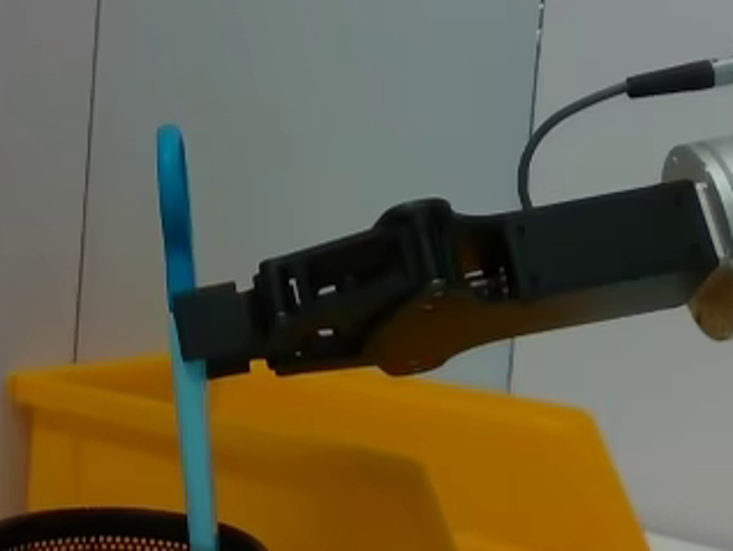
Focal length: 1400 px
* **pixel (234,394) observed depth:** 64 cm.
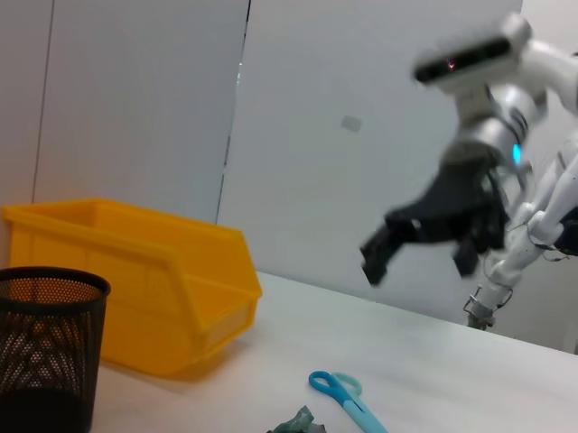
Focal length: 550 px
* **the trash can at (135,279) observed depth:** 47 cm.
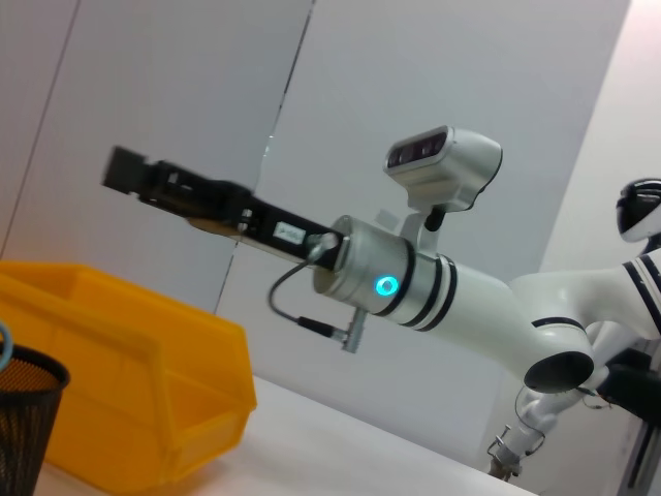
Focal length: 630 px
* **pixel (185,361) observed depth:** 57 cm.
